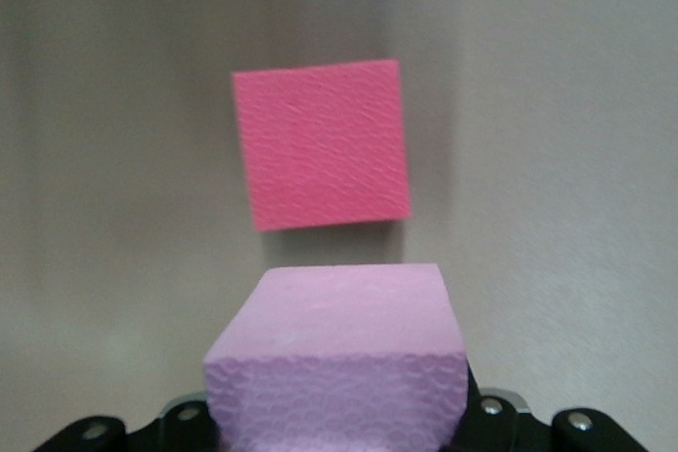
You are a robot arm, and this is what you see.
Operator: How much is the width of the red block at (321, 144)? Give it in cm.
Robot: It measures about 6.0 centimeters.
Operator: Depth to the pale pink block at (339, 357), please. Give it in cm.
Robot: Estimated at 10.9 centimeters.
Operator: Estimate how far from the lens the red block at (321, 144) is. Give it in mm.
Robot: 176 millimeters, roughly.
